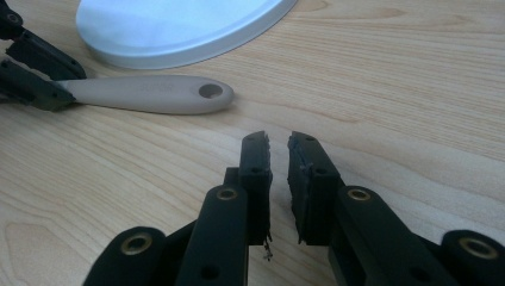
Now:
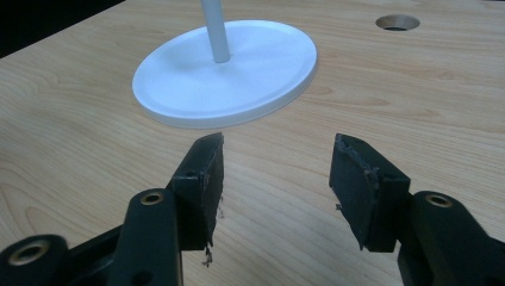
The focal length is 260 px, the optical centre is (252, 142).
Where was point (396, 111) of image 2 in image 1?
[413, 22]
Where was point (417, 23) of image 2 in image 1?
out of view
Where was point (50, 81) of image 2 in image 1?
out of view
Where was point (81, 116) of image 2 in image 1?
hidden
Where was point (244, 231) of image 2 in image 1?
hidden
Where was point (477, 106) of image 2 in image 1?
out of view
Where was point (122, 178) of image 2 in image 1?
[70, 138]
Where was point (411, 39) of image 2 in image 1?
out of view
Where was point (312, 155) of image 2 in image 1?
[305, 89]
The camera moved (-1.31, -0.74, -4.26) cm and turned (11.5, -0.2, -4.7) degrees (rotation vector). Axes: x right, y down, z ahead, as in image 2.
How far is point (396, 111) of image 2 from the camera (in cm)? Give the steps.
Match in image 1: (413, 22)
Lens distortion: small
Corrected for the turn = (413, 22) rotated by (-11.5, 0.2, 4.7) degrees = (411, 93)
Shift in y = 93 - 111 = -18 px
Pixels from centre = 93 - 142 = -49 px
Depth = (focal length · move down - pixels from centre · move ahead) / shift = (260 · (-0.74) - (-49) · (-4.26)) / (-18) = (-192.4 - 208.74) / (-18) = -401.14 / (-18) = 22.3 cm
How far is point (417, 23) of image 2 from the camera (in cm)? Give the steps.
Match in image 1: out of view, so can't triangulate
Depth by eye ≈ 31.7 cm
